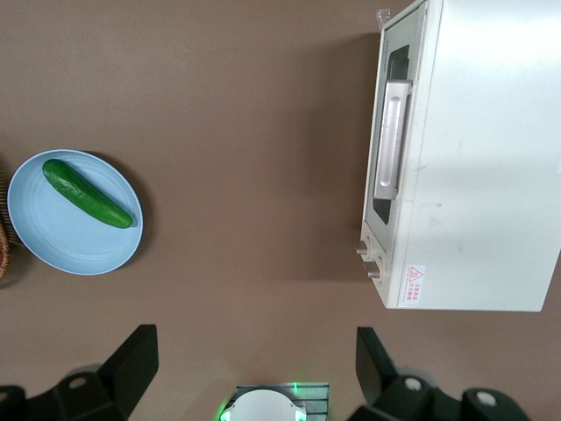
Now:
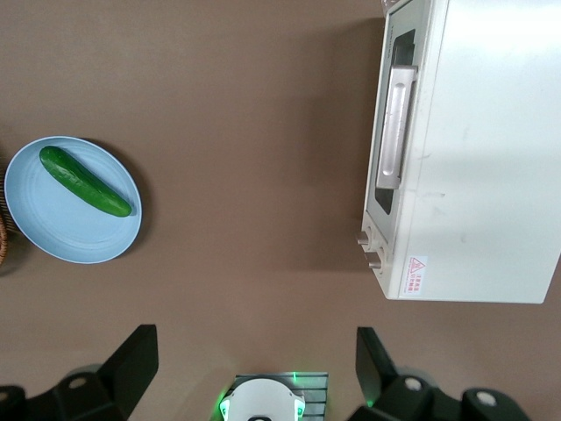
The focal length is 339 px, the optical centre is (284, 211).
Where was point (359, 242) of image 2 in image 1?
[358, 252]
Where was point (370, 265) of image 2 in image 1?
[369, 274]
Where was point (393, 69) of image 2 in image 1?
[388, 83]
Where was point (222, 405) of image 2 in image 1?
[222, 417]
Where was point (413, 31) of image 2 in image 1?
[407, 46]
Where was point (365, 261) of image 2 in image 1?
[364, 271]
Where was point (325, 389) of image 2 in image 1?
[326, 400]
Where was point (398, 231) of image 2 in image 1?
[396, 241]
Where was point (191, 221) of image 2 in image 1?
[192, 232]
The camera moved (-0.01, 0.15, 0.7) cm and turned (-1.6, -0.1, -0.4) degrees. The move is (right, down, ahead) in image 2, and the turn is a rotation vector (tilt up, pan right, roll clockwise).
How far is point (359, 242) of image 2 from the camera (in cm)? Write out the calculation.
Same point in image 1: (358, 252)
Lens distortion: small
Corrected for the turn = (358, 252) rotated by (1.6, 0.1, 0.4) degrees = (358, 243)
Parallax in x = 358 - 359 = -1 px, too small to triangulate
Estimated depth ≈ 52.4 cm
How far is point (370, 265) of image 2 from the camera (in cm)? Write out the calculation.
Same point in image 1: (369, 274)
Lens distortion: small
Corrected for the turn = (369, 274) rotated by (1.6, 0.1, 0.4) degrees = (369, 265)
Parallax in x = 369 - 370 = -1 px, too small to triangulate
Estimated depth ≈ 45.3 cm
